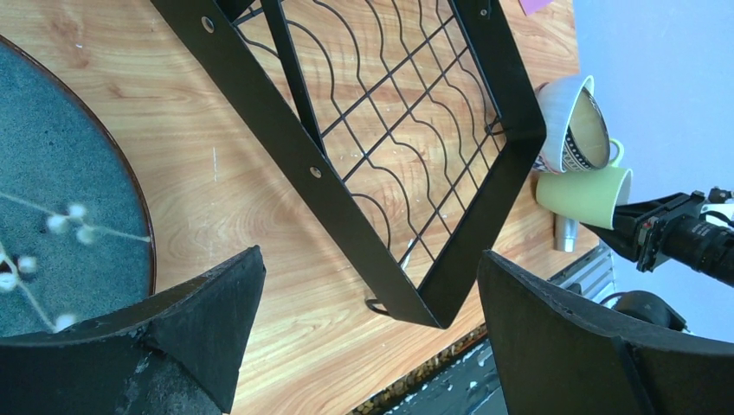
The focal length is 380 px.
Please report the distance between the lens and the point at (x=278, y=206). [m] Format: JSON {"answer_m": 0.274}
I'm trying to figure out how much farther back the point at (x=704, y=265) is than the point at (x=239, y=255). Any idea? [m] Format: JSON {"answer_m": 0.293}
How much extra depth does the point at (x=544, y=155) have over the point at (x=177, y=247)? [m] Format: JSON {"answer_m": 0.217}
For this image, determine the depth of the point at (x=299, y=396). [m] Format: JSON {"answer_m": 0.277}
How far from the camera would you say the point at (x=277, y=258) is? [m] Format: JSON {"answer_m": 0.271}
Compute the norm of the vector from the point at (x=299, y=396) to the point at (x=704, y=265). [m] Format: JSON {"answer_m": 0.460}
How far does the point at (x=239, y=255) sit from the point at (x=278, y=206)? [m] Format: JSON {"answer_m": 0.151}
